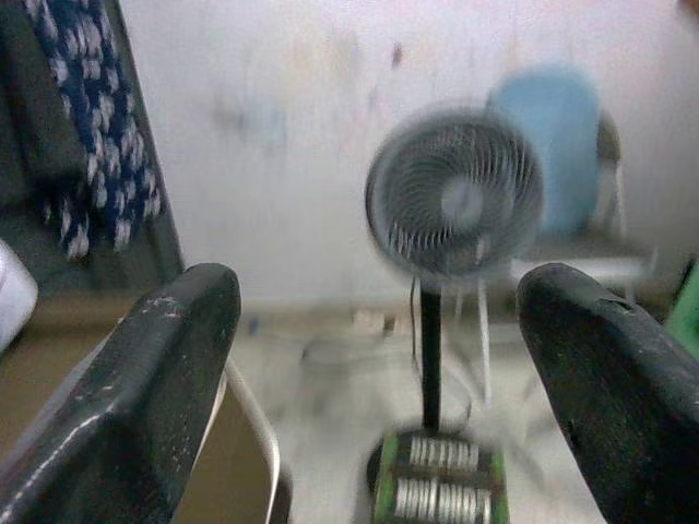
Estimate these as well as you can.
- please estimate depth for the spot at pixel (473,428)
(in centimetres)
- around 107.0 centimetres
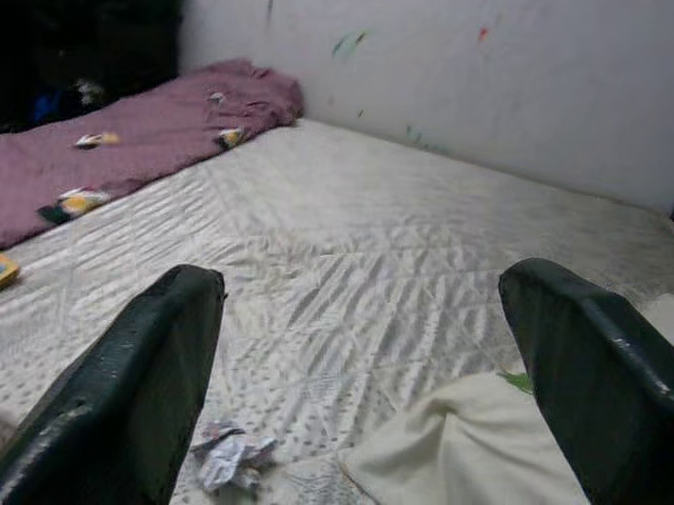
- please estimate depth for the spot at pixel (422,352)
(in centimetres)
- around 63.2 centimetres
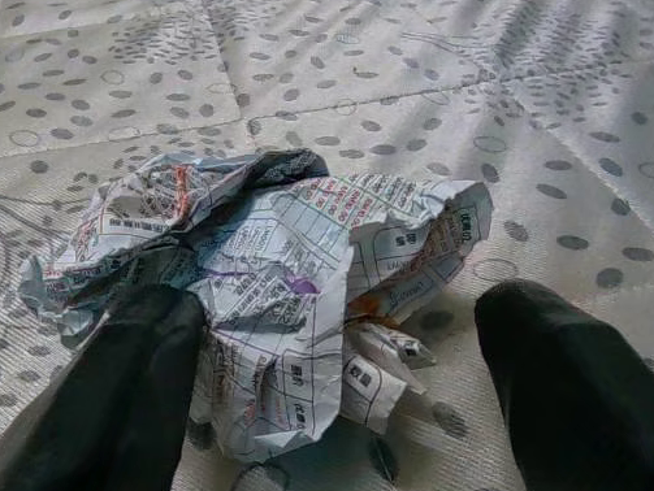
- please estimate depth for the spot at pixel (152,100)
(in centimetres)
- around 19.3 centimetres
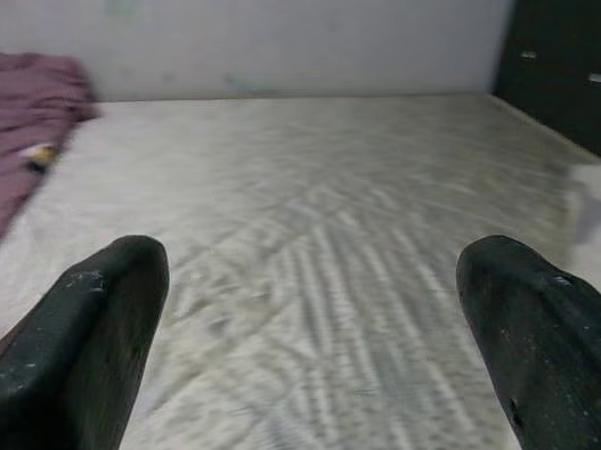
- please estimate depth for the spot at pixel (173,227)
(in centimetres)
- around 80.3 centimetres
